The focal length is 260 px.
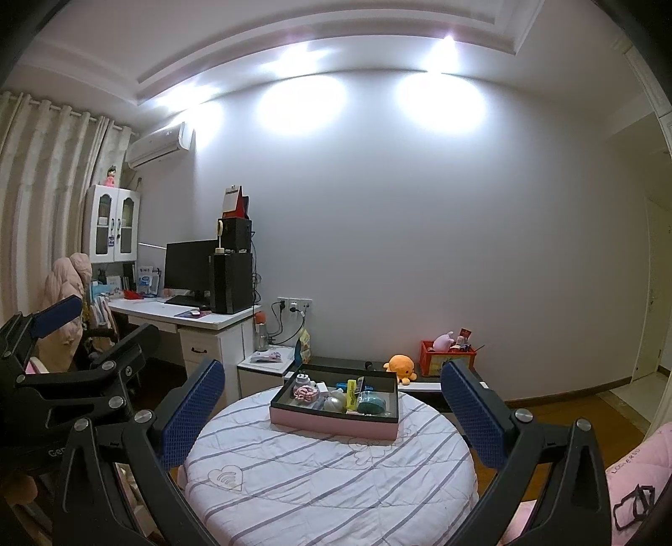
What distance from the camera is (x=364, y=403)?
50.8cm

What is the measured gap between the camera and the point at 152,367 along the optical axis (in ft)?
6.663

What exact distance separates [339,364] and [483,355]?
0.984 meters

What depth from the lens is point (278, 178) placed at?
1.649 m

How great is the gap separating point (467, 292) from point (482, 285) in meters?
0.117

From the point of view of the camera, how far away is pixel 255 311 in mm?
1662

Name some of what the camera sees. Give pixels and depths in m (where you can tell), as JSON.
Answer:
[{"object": "low nightstand", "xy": [264, 365], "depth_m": 1.427}, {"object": "clear ball", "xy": [333, 404]}, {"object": "striped white cloth", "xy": [327, 474], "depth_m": 0.363}, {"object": "dark low bench", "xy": [420, 378], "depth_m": 1.350}, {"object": "white desk", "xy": [203, 322], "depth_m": 1.246}]

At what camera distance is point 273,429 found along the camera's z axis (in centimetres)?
48.8

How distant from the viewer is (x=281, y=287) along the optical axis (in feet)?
5.633

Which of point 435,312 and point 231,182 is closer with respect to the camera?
point 435,312

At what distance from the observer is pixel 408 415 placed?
0.545 meters

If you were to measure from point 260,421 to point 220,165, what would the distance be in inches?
74.33

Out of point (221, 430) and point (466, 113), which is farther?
point (466, 113)

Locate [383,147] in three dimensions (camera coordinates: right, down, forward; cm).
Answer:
(34.6, -92.0, 149.5)

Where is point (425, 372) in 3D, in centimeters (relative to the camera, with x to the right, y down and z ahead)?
(55.5, 49.2, 138.4)

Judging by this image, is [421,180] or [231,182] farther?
[231,182]

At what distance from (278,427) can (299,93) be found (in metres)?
2.077

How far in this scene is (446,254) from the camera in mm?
1494
